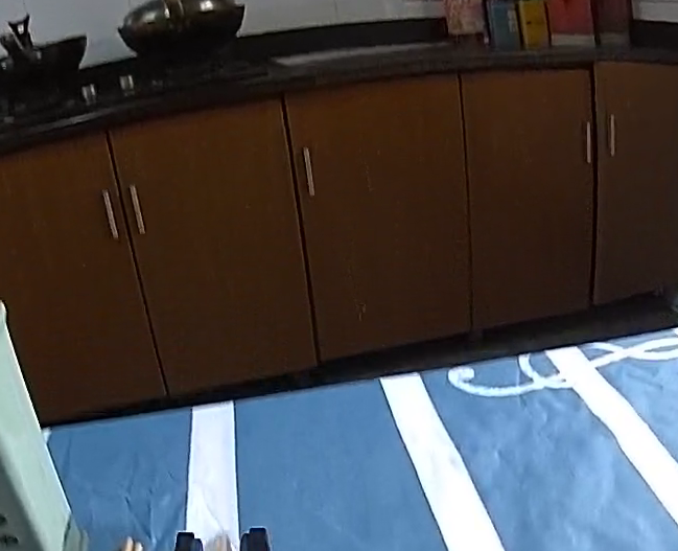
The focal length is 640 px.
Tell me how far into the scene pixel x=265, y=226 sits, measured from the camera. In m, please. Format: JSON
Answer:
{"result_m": 1.46}
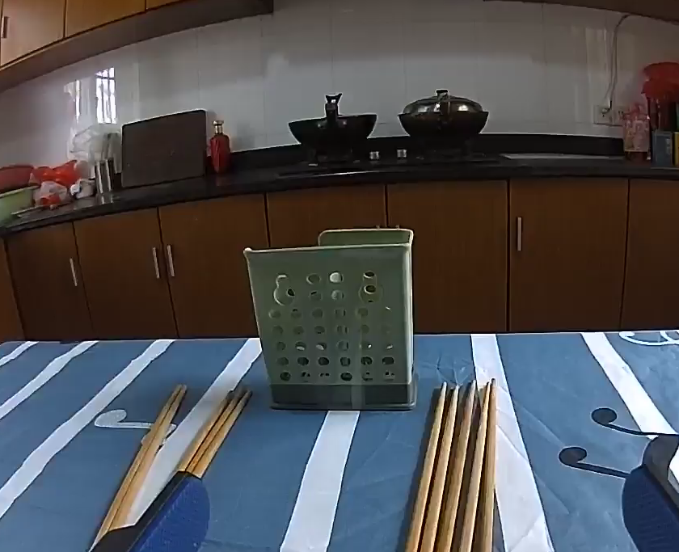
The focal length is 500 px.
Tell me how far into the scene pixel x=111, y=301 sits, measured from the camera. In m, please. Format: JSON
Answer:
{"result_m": 1.74}
